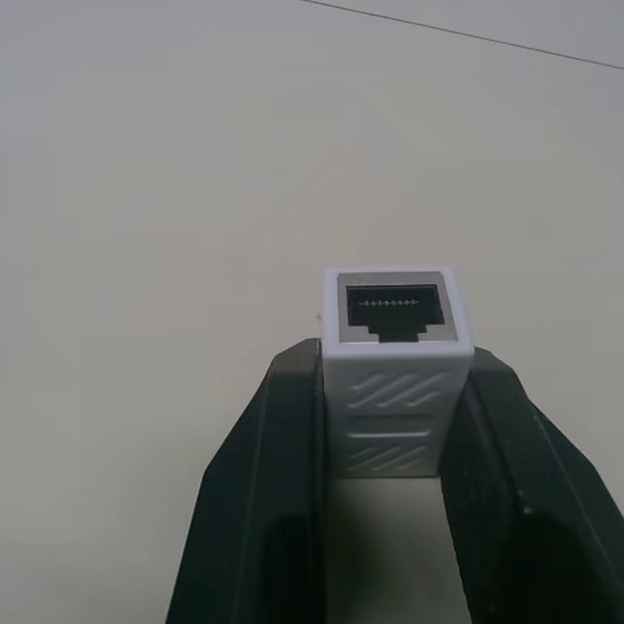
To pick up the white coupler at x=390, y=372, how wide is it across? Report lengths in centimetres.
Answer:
2.0 centimeters
